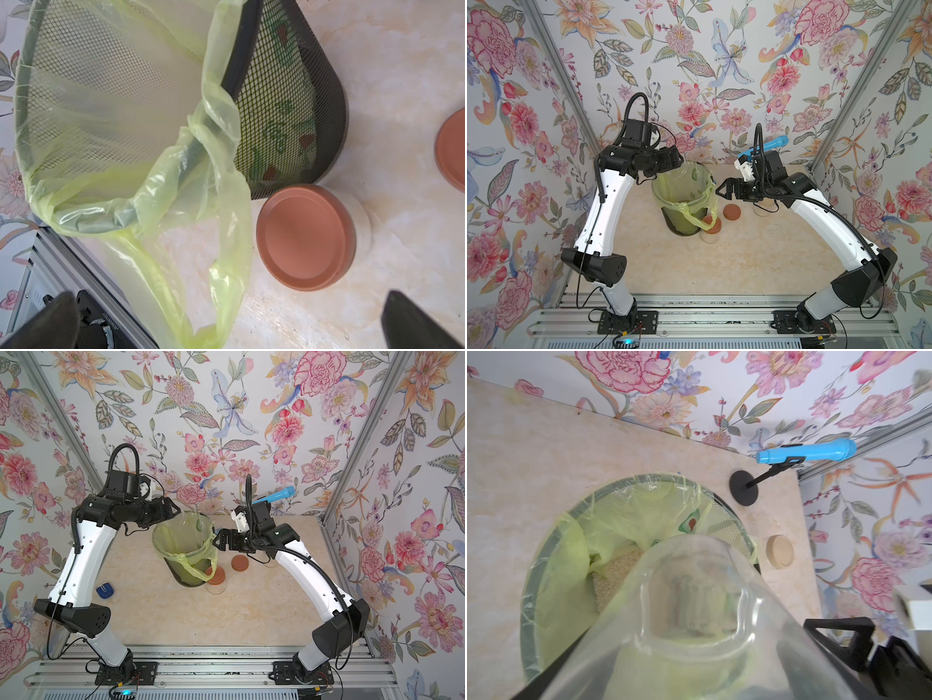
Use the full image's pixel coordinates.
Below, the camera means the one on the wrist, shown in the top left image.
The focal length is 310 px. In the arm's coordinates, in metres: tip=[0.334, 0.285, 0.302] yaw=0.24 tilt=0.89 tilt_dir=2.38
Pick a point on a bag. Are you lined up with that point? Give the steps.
Bag: pixel (217, 160)
Going straight down, the gripper lands at: (379, 253)
Offset right in the image ≈ -0.016 m
Offset up in the image ≈ 0.049 m
Image right, in the arm's axes = (cos(yaw), sin(yaw)) = (cos(0.24), sin(0.24)) = (0.971, 0.238)
Image up, in the arm's axes = (-sin(yaw), cos(yaw)) = (-0.238, 0.971)
Move = offset right · image right + offset up · image up = -0.016 · (0.971, 0.238) + 0.049 · (-0.238, 0.971) = (-0.027, 0.044) m
Goal = tip + move = (0.334, 0.285) + (-0.027, 0.044) = (0.307, 0.329) m
Distance to move = √((-0.027)² + 0.044²) = 0.052 m
Lined up (within 0.02 m)? 0.052 ≥ 0.02, so no
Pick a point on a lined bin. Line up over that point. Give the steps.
Lined bin: pixel (300, 75)
Going straight down, the gripper lands at: (379, 253)
Offset right in the image ≈ -0.016 m
Offset up in the image ≈ 0.127 m
Image right, in the arm's axes = (cos(yaw), sin(yaw)) = (cos(0.24), sin(0.24)) = (0.971, 0.238)
Image up, in the arm's axes = (-sin(yaw), cos(yaw)) = (-0.238, 0.971)
Move = offset right · image right + offset up · image up = -0.016 · (0.971, 0.238) + 0.127 · (-0.238, 0.971) = (-0.046, 0.120) m
Goal = tip + move = (0.334, 0.285) + (-0.046, 0.120) = (0.288, 0.405) m
Distance to move = √((-0.046)² + 0.120²) = 0.129 m
Lined up already (within 0.02 m)? 0.129 ≥ 0.02, so no
